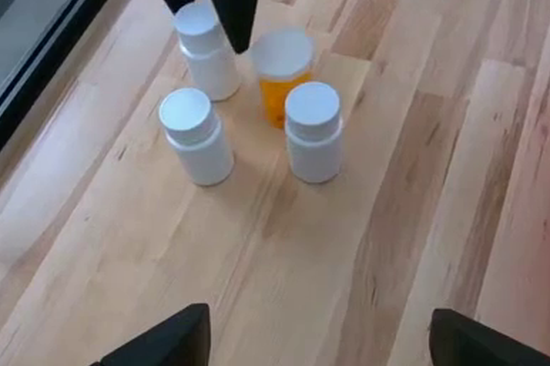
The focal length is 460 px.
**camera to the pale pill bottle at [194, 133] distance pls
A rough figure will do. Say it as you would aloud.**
three hundred seven millimetres

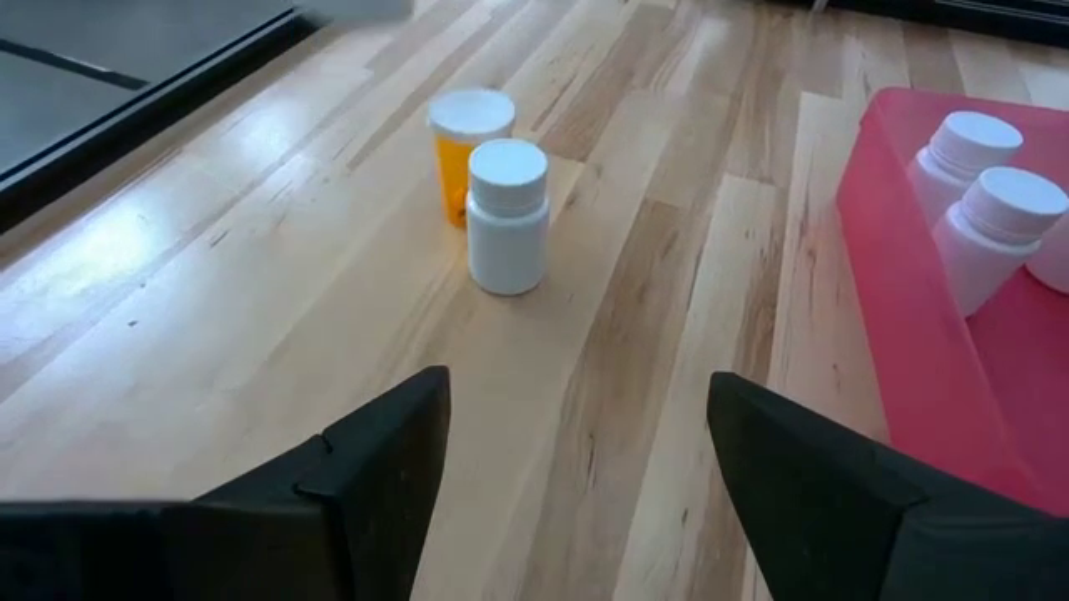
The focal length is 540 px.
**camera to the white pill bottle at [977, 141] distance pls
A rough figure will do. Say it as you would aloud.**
two hundred seventy millimetres

